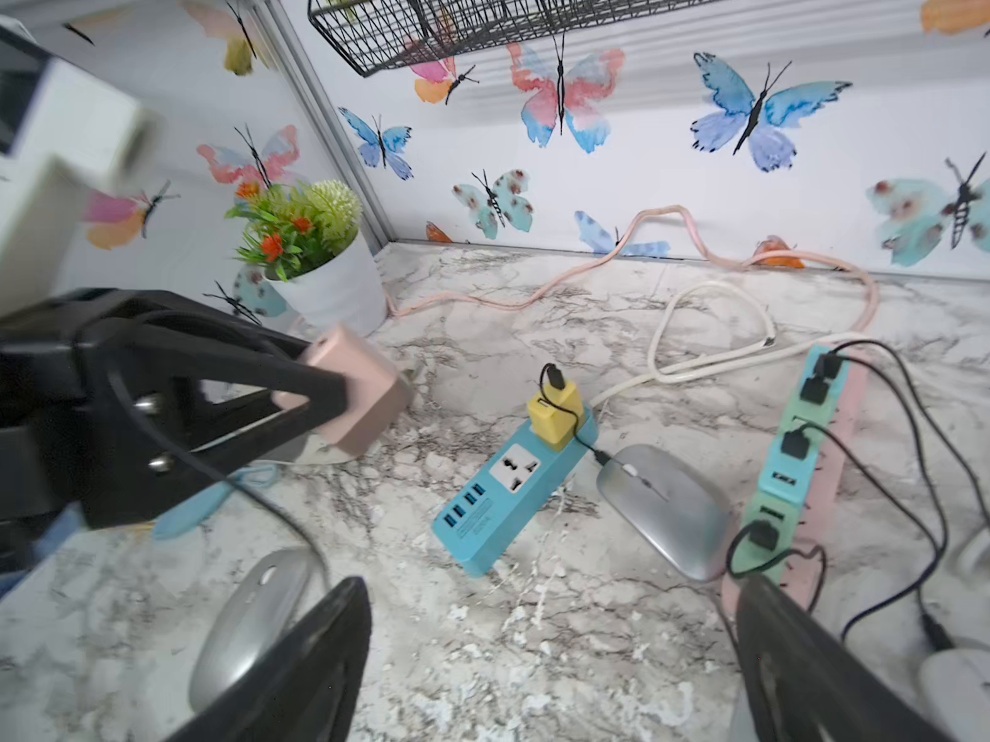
jaw tips to the silver wireless mouse at (660, 503) forward along the gripper's axis (inches): 7
the yellow charger at (555, 414) forward distance from tips along the tool axis (inches): 8
the silver wireless mouse at (660, 503) horizontal offset from tool tip (inches): right by 4
depth of the pink power strip at (844, 429) (inches): 13
L/R of the pink power strip at (844, 429) w.r.t. gripper: right
